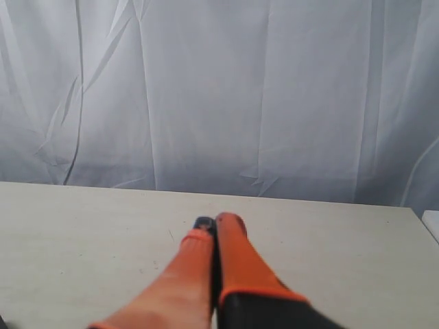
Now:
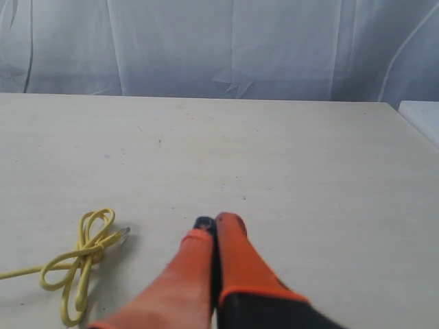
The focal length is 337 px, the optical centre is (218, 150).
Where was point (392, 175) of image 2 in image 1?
[414, 308]
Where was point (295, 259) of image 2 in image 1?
out of view
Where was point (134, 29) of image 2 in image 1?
[170, 131]
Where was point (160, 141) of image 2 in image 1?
hidden
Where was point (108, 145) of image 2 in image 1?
[142, 255]
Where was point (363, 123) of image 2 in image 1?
[387, 235]
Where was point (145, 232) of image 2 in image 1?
out of view
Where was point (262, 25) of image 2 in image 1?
[288, 131]
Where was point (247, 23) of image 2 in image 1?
[274, 129]
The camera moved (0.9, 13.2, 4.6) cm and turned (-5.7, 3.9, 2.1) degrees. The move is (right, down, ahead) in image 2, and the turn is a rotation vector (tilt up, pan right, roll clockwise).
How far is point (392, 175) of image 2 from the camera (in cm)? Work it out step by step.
Same point in image 1: (414, 308)
Lens distortion: small
Without the rotation = (414, 308) rotated by (5.7, -3.9, -2.1) degrees = (382, 258)
Shift in y = 258 - 175 = 83 px
Pixels from centre = 258 - 150 = 108 px
Depth = (focal length * move down - pixels from centre * move ahead) / shift = (337 * 13.2 - 108 * 4.6) / 83 = (4448.4 - 496.8) / 83 = 3951.6 / 83 = 47.6 cm
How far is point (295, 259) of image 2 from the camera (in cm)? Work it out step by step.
Same point in image 1: out of view, so can't triangulate
Depth by eye: about 34.8 cm
